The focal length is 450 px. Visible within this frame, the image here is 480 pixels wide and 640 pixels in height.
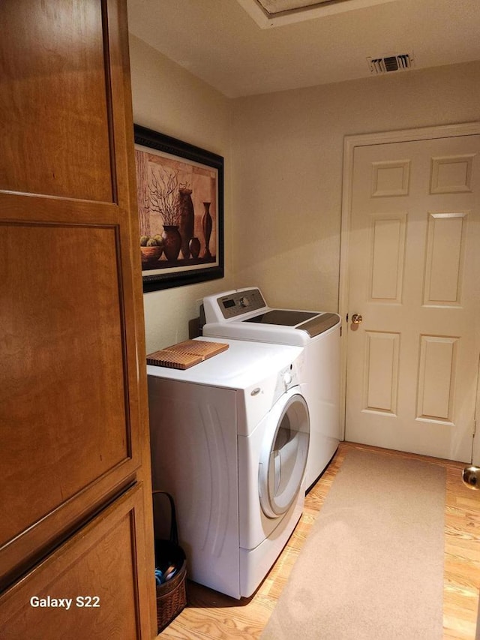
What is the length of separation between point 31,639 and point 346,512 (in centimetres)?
166

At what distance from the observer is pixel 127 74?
1.21 metres

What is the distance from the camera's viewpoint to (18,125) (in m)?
0.90

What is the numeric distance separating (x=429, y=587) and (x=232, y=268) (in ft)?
6.89

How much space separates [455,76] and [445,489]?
2255 mm

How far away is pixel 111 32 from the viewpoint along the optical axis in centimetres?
113

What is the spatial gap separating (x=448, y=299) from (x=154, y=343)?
5.64 ft

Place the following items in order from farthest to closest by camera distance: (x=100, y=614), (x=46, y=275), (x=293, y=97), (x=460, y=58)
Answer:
(x=293, y=97) > (x=460, y=58) > (x=100, y=614) > (x=46, y=275)

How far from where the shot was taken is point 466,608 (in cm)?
169

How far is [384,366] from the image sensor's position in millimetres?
2859

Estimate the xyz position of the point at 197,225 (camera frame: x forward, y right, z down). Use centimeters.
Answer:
(262, -25, -55)

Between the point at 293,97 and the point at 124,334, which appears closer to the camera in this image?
the point at 124,334

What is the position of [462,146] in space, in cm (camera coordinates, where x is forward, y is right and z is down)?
(248, 123, -96)

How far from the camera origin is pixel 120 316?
123 centimetres

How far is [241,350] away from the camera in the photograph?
7.04 ft

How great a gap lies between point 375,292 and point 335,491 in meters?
1.21

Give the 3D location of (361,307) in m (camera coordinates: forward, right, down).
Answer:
(2.85, 0.78, -0.08)

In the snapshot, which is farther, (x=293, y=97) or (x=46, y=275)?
(x=293, y=97)

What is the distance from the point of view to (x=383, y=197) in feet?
8.83

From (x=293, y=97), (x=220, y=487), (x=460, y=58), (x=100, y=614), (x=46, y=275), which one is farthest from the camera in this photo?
(x=293, y=97)

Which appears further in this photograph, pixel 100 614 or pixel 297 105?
pixel 297 105

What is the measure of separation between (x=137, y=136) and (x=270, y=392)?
1.31 m

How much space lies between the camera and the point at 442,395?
2734mm
